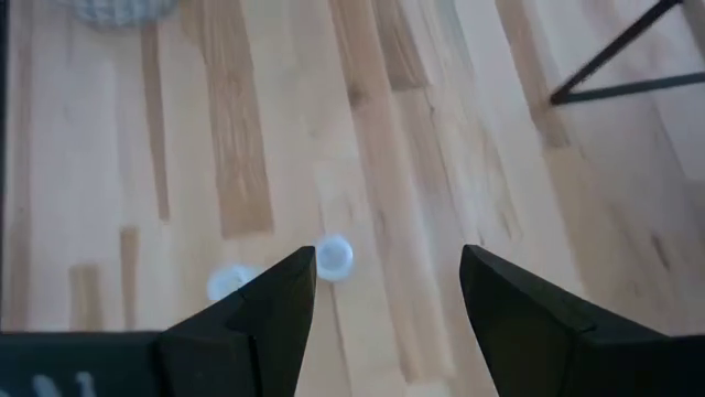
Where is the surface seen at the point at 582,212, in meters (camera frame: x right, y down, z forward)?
(0.210, 0.010, 0.332)

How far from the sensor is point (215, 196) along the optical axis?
1.062ft

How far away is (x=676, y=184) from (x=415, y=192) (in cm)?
25.6

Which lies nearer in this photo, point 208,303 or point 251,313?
point 251,313

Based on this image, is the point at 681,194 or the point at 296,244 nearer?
the point at 296,244

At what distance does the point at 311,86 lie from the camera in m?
0.353

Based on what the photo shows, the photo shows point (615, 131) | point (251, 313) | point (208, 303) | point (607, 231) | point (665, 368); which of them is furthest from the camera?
point (615, 131)

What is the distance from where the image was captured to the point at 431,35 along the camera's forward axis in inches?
14.60

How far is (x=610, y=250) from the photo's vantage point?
0.325 meters

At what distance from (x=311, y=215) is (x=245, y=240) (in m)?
0.062

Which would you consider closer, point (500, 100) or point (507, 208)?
point (507, 208)

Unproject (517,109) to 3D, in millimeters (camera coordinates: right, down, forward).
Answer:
(158, -91, 354)

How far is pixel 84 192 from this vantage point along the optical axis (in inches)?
12.60

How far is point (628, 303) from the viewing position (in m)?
0.315

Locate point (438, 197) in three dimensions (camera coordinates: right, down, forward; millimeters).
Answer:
(75, -3, 331)

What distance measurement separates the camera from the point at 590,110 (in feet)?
1.170

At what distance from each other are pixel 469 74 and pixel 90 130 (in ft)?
1.224

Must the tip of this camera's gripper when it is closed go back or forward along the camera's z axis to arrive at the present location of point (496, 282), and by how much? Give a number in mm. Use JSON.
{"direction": "back", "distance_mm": 27}

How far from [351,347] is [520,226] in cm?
18.6

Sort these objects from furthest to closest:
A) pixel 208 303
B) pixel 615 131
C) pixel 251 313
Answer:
pixel 615 131
pixel 208 303
pixel 251 313

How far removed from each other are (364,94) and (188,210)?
0.648 feet

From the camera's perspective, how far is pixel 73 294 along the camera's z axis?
300 mm

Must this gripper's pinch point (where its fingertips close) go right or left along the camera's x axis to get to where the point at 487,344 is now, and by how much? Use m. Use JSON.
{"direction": "right", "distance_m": 0.022}

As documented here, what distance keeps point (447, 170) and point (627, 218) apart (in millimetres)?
175

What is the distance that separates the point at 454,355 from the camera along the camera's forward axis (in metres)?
0.300

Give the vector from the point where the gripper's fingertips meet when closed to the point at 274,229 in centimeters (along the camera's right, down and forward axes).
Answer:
(-8.5, 0.7, 21.0)

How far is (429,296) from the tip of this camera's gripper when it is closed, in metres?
0.217
